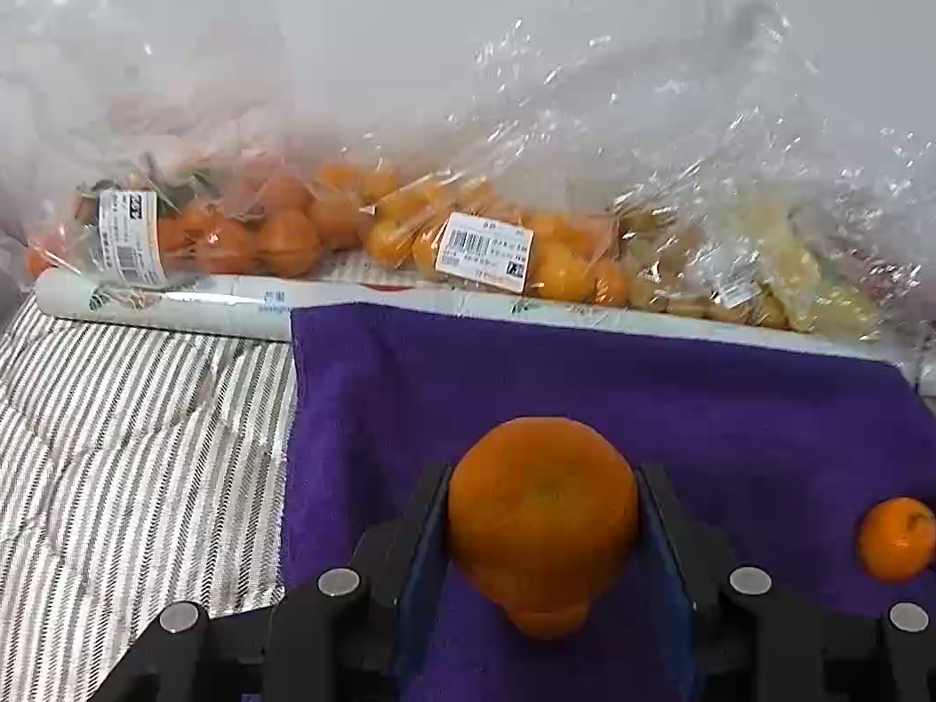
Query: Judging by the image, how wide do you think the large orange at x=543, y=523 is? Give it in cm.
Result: Around 4.1 centimeters
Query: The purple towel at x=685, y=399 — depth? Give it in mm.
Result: Around 287 millimeters
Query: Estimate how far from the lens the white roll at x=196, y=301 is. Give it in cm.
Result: Around 24.8 centimeters
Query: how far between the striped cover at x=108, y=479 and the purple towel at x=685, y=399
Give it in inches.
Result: Around 11.8 inches
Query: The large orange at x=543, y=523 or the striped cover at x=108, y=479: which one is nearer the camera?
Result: The large orange
